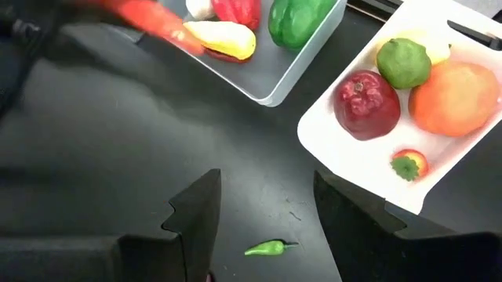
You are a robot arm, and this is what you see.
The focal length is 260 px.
The image puts the green chili at a depth of 33 cm.
For pointing at the green chili, the required shift in the wrist image is down.
Only counting the approach direction, the strawberry is forward of the fingertip plane by 15 cm.
To be in line with the strawberry, the fingertips should slide 16 cm right.
